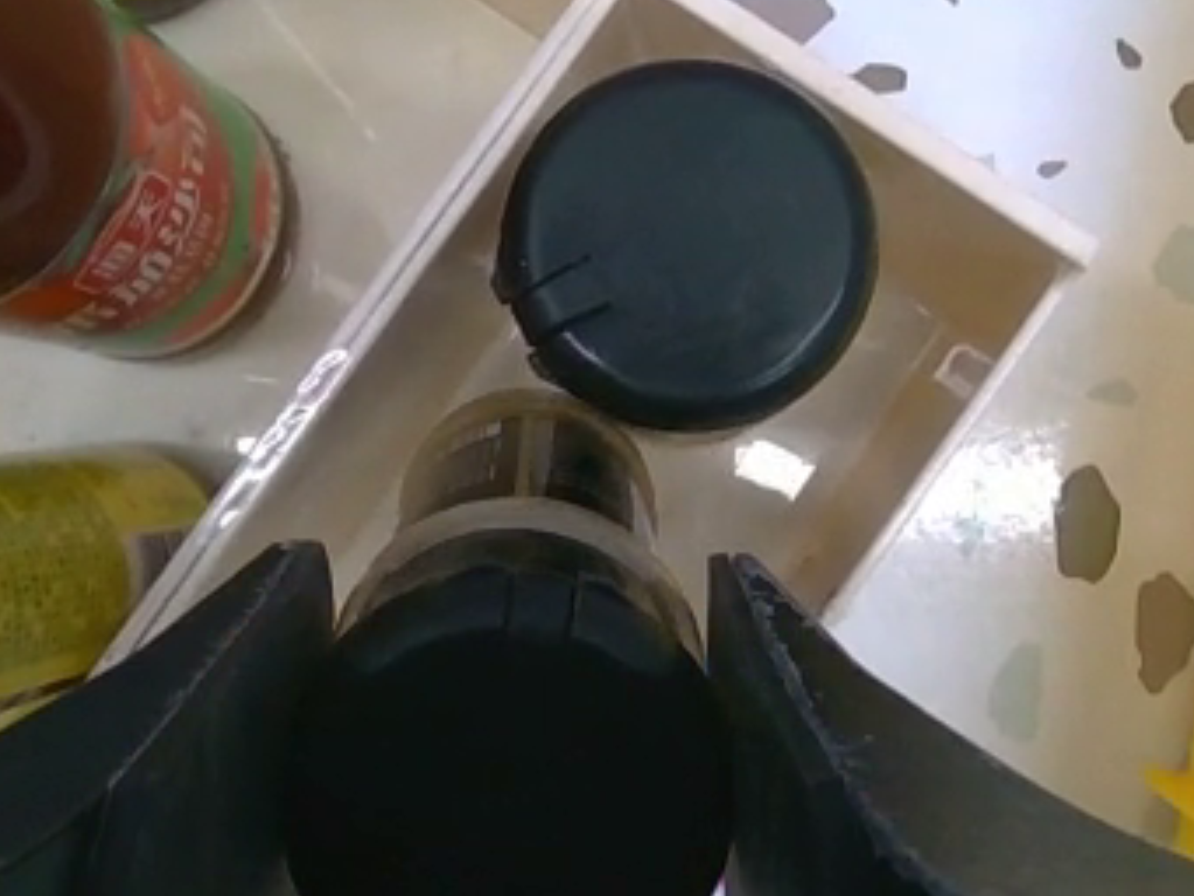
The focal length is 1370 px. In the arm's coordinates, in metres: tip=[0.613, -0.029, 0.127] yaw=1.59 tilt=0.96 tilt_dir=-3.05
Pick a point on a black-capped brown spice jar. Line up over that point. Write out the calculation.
Black-capped brown spice jar: at (502, 817)
Spot straight below the gripper: (517, 579)
Gap right in the picture ≈ 0.004 m
Gap up in the picture ≈ -0.017 m
Picture right, in the arm's axes = (cos(yaw), sin(yaw)) = (cos(1.59), sin(1.59)) = (-0.019, 1.000)
Picture up, in the arm's axes = (-sin(yaw), cos(yaw)) = (-1.000, -0.019)
Move = gap right × picture right + gap up × picture up = 0.004 × (-0.019, 1.000) + (-0.017) × (-1.000, -0.019) = (0.017, 0.004) m
Target = tip + move = (0.613, -0.029) + (0.017, 0.004) = (0.630, -0.025) m
Length of the move = √(0.017² + 0.004²) = 0.017 m
Lined up already (within 0.02 m)? 0.017 < 0.02, so yes
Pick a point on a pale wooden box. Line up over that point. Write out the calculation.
Pale wooden box: at (474, 169)
Spot straight below the gripper: (517, 579)
Gap right in the picture ≈ -0.011 m
Gap up in the picture ≈ 0.053 m
Picture right, in the arm's axes = (cos(yaw), sin(yaw)) = (cos(1.59), sin(1.59)) = (-0.019, 1.000)
Picture up, in the arm's axes = (-sin(yaw), cos(yaw)) = (-1.000, -0.019)
Move = gap right × picture right + gap up × picture up = -0.011 × (-0.019, 1.000) + 0.053 × (-1.000, -0.019) = (-0.053, -0.012) m
Target = tip + move = (0.613, -0.029) + (-0.053, -0.012) = (0.560, -0.041) m
Length of the move = √((-0.053)² + (-0.012)²) = 0.054 m
Lined up already (within 0.02 m)? 0.054 ≥ 0.02, so no
